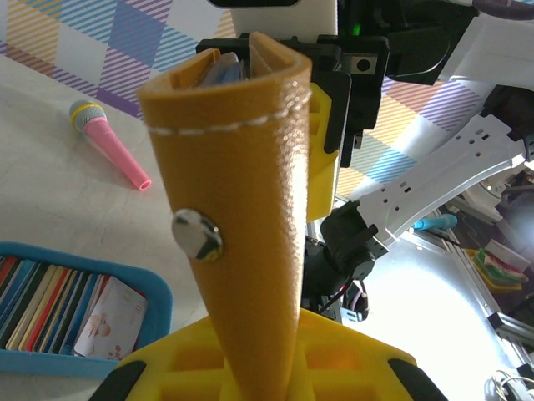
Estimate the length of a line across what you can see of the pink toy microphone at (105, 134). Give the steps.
Real span ≈ 15.9 cm
Endpoints: (73, 104), (147, 174)
Span in pixels = √((147 − 73)² + (174 − 104)²) = 102 px
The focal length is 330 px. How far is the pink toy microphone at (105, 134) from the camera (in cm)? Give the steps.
Distance from the camera = focal length × real span ÷ span in pixels = 330 × 15.9 ÷ 102 = 51.4 cm
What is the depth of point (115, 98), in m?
0.689
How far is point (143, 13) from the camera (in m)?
0.596
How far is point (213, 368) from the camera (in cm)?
7.0
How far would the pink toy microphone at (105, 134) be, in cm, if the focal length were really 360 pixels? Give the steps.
Distance from the camera = focal length × real span ÷ span in pixels = 360 × 15.9 ÷ 102 = 56.1 cm
